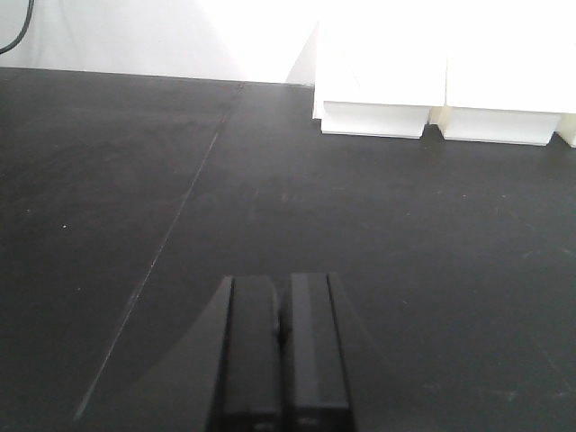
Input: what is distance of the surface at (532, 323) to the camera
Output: 31.8 centimetres
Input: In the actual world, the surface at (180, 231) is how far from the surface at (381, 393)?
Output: 34.0 centimetres
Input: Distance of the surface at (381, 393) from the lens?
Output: 7.0 centimetres
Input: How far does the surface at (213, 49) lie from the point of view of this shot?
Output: 75.3 centimetres
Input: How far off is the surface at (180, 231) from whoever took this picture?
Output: 39.4 centimetres
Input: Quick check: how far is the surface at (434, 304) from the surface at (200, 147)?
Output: 32.8 centimetres
